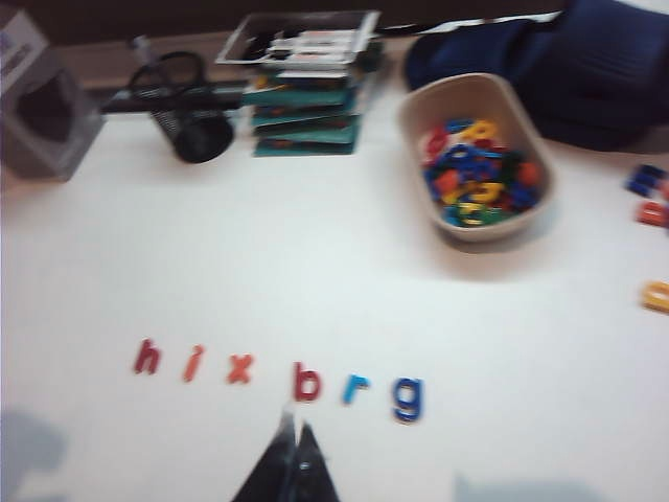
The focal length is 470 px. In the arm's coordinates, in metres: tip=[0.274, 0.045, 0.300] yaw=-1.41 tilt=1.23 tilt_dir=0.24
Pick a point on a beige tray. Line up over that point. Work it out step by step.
Beige tray: at (533, 214)
Spot straight below the gripper: below the picture
Gap right in the picture ≈ 0.117 m
Gap up in the picture ≈ 0.237 m
Picture right, in the arm's axes = (cos(yaw), sin(yaw)) = (cos(-1.41), sin(-1.41)) = (0.160, -0.987)
Picture up, in the arm's axes = (-sin(yaw), cos(yaw)) = (0.987, 0.160)
Move = gap right × picture right + gap up × picture up = 0.117 × (0.160, -0.987) + 0.237 × (0.987, 0.160) = (0.253, -0.078) m
Goal = tip + move = (0.274, 0.045) + (0.253, -0.078) = (0.527, -0.033) m
Length of the move = √(0.253² + (-0.078)²) = 0.265 m
Already lined up (within 0.02 m)? 0.265 ≥ 0.02, so no
